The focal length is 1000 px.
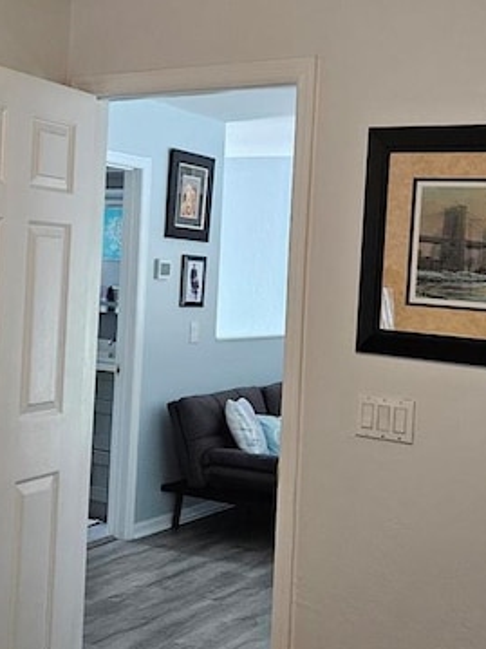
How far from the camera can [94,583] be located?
4.84 m

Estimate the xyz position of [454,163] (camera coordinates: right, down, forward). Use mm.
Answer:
(552, -424, 2637)

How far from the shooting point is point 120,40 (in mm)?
3204

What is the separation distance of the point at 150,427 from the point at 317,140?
3178 millimetres

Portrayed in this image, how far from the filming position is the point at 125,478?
5617 mm

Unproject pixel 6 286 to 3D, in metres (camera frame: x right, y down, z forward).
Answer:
(-0.69, -0.11, 2.87)

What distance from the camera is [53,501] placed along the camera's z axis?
3.16m

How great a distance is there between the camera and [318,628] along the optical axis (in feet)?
9.42

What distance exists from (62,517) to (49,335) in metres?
0.60

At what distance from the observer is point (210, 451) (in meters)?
5.73

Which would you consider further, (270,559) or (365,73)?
(270,559)

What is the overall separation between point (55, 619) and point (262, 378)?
3.86m

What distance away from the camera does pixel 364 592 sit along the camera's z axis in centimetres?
280

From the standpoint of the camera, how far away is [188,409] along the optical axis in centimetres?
575

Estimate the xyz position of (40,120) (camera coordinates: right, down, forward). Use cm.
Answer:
(-61, -61, 294)

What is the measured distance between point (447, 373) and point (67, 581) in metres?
1.45

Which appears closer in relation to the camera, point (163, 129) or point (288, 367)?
point (288, 367)

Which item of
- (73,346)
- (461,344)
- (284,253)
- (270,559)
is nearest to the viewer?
(461,344)

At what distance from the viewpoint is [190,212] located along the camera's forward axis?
5.91 m

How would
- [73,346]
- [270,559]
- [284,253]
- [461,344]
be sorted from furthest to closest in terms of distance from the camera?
1. [284,253]
2. [270,559]
3. [73,346]
4. [461,344]

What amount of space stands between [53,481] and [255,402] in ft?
10.8

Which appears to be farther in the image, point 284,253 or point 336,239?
point 284,253

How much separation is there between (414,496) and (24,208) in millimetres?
1371
